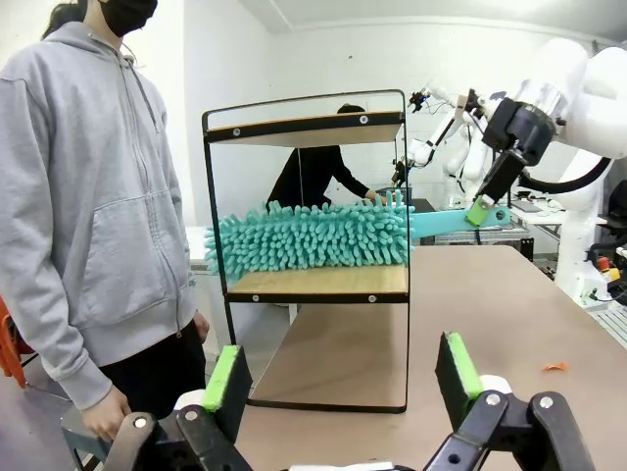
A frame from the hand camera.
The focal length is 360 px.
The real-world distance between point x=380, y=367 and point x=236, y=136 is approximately 36.8 cm.
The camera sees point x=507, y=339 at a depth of 51.5 cm.
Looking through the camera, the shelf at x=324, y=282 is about 39.1 cm away.
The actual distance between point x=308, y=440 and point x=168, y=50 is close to 213.6 cm.
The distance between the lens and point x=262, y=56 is 327.6 cm.
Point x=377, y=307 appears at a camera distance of 68.7 cm.
